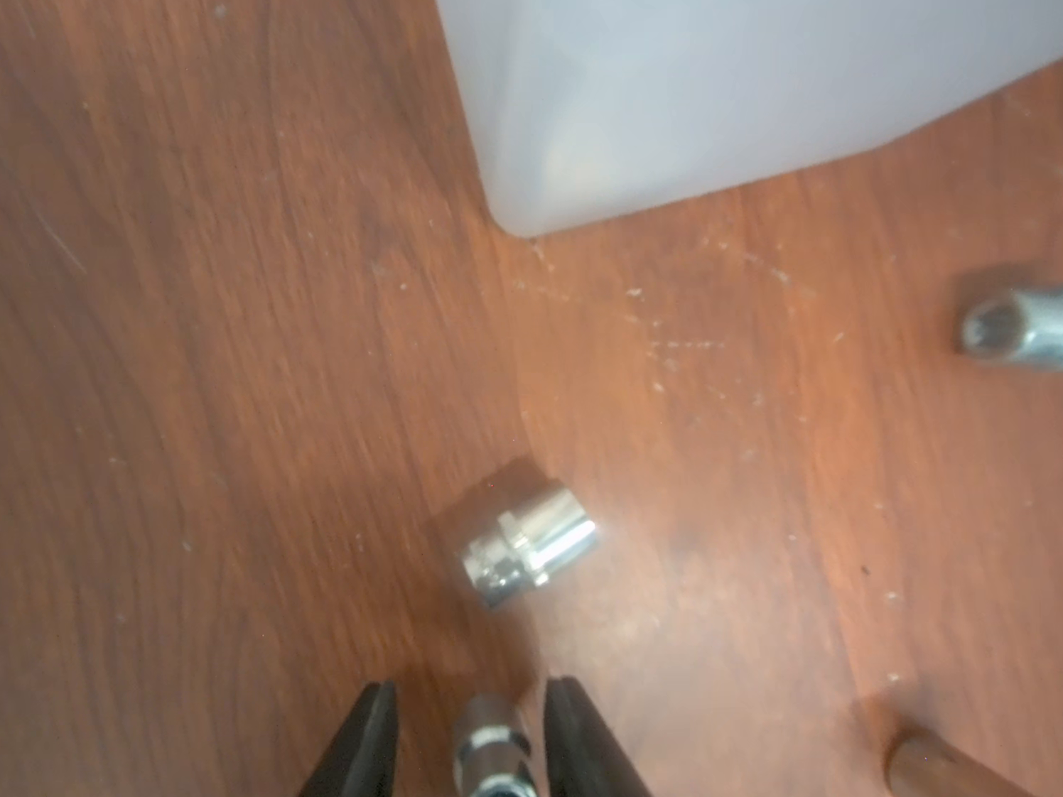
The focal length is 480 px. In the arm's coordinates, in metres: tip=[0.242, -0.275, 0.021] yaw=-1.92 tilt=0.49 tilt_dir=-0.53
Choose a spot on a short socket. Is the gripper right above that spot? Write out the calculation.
Short socket: pixel (539, 535)
Going straight down, the gripper lands at: (471, 663)
Offset right in the image ≈ 0.013 m
Offset up in the image ≈ 0.029 m
Image right, in the arm's axes = (cos(yaw), sin(yaw)) = (cos(-1.92), sin(-1.92)) = (-0.342, -0.940)
Image up, in the arm's axes = (-sin(yaw), cos(yaw)) = (0.940, -0.342)
Move = offset right × image right + offset up × image up = 0.013 × (-0.342, -0.940) + 0.029 × (0.940, -0.342) = (0.023, -0.022) m
Goal = tip + move = (0.242, -0.275) + (0.023, -0.022) = (0.265, -0.297) m
Distance to move = √(0.023² + (-0.022)²) = 0.032 m
Lined up (within 0.02 m)? 0.032 ≥ 0.02, so no
